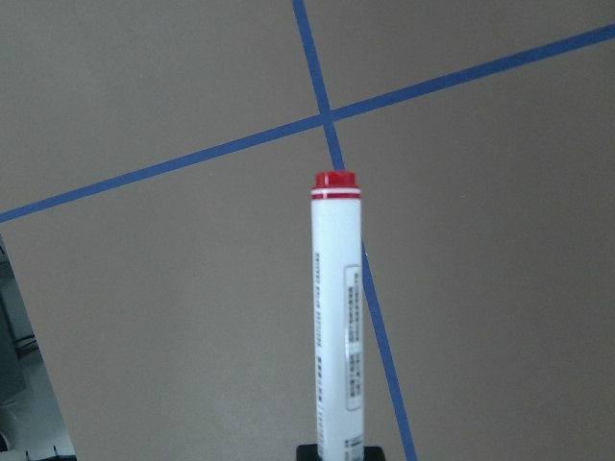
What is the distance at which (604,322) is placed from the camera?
1.242 ft

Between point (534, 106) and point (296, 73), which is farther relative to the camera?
point (296, 73)

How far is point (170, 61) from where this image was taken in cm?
42.3

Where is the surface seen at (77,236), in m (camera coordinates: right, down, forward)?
(-0.249, 0.005, 0.482)

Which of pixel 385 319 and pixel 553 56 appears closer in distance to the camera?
pixel 553 56

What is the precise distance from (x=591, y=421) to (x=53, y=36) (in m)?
0.629

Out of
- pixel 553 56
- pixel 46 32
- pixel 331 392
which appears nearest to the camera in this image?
pixel 331 392

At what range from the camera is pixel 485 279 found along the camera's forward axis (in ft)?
1.295

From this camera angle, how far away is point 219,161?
0.431 meters

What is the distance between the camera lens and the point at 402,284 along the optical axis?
1.352ft

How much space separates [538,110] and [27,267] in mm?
543

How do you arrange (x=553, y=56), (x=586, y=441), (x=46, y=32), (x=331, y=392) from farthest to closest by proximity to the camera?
(x=46, y=32) > (x=586, y=441) > (x=553, y=56) > (x=331, y=392)

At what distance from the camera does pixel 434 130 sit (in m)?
0.382

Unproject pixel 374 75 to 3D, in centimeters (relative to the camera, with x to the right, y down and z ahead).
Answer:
(5.8, -13.6, 38.5)

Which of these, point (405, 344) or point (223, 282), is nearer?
point (405, 344)

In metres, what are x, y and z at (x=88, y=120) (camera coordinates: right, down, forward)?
(-0.223, -0.114, 0.454)

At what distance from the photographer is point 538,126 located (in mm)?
363

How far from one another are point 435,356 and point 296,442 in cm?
17.5

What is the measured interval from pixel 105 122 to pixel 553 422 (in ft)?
1.692

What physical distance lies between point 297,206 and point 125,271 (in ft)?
0.669

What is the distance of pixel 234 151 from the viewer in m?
0.425

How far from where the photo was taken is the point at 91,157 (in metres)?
0.461

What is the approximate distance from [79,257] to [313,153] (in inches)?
11.21
